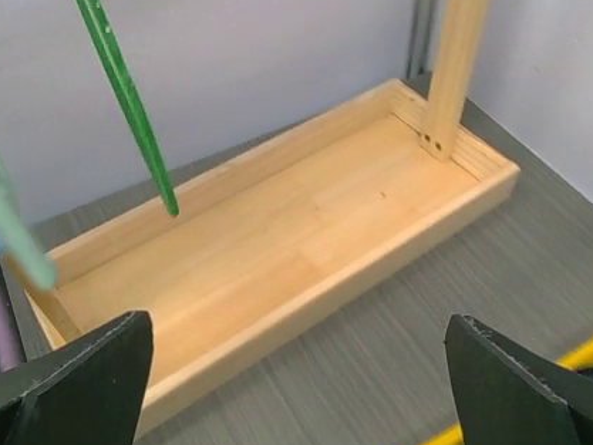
Question: Estimate the camera's range to the spot at pixel 63,37. Answer in cm.
Answer: 62.2 cm

Question: Using depth, how far is the spot at pixel 182,78 from the spot at pixel 310,36 (cm)?
Answer: 19.2 cm

Question: Which object has the greater depth, the spot at pixel 204,88 or the spot at pixel 590,353?
Answer: the spot at pixel 204,88

Question: So how far away from us is the spot at pixel 590,24 in this picture (cm)?
Answer: 63.6 cm

